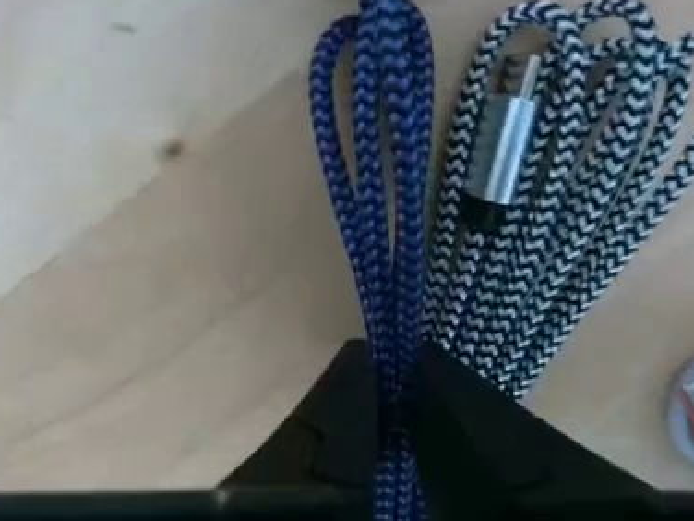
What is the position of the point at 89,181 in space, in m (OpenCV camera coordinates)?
(-0.044, -0.013, 0.100)

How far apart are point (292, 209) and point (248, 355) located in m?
0.030

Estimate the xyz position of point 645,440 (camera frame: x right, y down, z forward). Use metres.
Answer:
(0.064, 0.039, 0.130)

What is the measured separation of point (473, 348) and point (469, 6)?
58 mm

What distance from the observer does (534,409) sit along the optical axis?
0.124m

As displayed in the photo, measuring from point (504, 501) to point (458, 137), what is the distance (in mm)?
60

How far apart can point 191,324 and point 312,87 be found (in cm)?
4.8

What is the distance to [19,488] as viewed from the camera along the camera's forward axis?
12.0 cm

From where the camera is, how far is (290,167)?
0.102 meters

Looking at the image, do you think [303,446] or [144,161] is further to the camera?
[144,161]

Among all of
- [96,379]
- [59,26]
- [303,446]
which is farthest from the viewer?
[96,379]

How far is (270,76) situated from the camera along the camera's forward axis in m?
0.097

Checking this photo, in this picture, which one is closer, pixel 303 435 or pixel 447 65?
pixel 303 435

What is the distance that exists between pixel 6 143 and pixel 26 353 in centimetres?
3.9

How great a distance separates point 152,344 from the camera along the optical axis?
0.365 ft

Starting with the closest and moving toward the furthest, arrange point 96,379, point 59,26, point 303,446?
point 303,446 → point 59,26 → point 96,379

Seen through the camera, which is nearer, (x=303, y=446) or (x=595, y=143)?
(x=303, y=446)

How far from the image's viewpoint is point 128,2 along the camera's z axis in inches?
3.57

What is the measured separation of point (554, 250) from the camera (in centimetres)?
10.3

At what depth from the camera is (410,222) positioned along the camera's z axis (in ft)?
0.322

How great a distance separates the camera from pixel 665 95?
97 mm

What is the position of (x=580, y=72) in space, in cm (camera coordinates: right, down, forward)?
(3.7, -2.9, 9.4)
